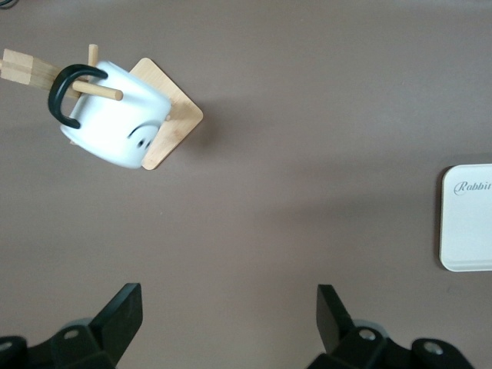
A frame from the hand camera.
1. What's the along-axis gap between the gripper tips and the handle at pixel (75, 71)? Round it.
About 5 in.
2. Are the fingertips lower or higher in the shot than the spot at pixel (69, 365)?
Higher.
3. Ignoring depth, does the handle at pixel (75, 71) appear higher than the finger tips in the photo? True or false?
True.
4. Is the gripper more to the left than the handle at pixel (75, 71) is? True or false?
False.
